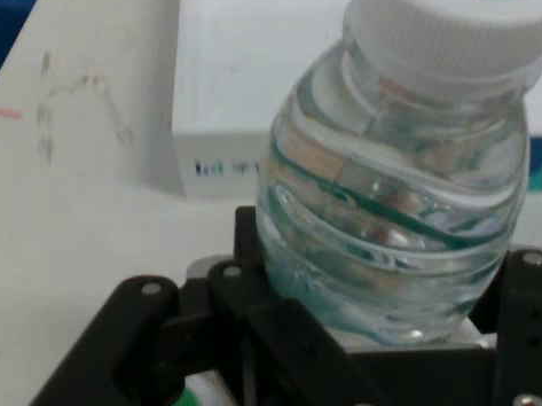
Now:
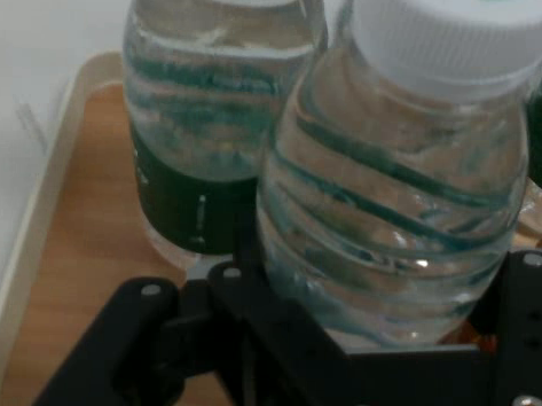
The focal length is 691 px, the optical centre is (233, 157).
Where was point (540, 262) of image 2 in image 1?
on the gripper
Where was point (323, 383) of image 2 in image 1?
on the gripper
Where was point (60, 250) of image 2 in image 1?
out of view
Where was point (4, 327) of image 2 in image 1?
out of view
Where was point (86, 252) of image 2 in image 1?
out of view
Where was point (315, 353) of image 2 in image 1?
on the gripper
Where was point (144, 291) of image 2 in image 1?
on the gripper
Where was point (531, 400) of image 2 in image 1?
on the gripper
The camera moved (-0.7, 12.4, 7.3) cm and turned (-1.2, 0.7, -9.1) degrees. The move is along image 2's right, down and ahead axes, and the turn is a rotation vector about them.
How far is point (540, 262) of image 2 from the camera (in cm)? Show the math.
Same point in image 1: it moves with the camera, so can't triangulate
Estimated depth ≈ 14.0 cm
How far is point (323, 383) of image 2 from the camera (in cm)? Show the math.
Same point in image 1: it moves with the camera, so can't triangulate
Estimated depth ≈ 10.0 cm
